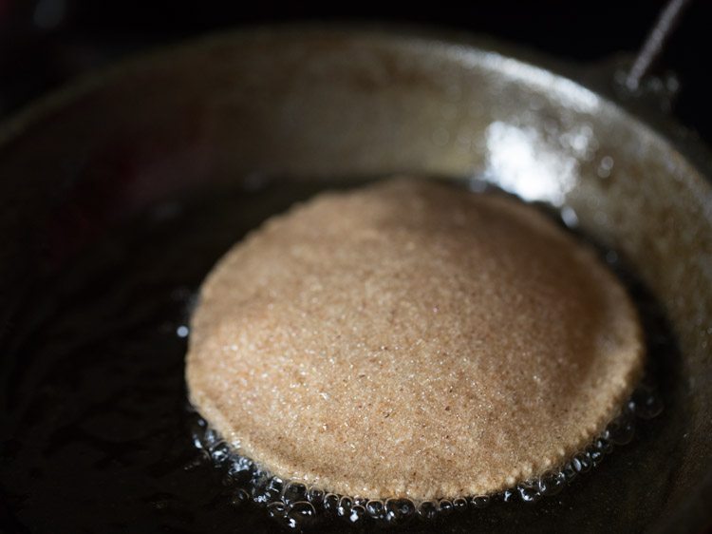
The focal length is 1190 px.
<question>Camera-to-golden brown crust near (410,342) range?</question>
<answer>31.0 cm</answer>
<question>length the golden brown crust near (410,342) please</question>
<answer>12.0 cm</answer>
